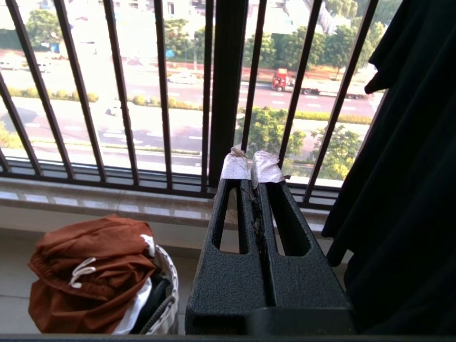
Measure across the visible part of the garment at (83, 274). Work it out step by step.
Physical size ~ 27.0 cm
Edge pixels: (36, 274), (151, 274)
Size in pixels = 151 - 36 = 115 px
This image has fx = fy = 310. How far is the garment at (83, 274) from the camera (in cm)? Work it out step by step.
Depth = focal length * physical size / size in pixels = 310 * 27.0 / 115 = 72.8 cm
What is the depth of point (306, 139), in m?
1.02
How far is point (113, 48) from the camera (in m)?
0.81
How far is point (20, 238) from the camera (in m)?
1.30
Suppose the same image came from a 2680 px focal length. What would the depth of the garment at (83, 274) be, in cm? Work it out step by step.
Depth = focal length * physical size / size in pixels = 2680 * 27.0 / 115 = 629.2 cm
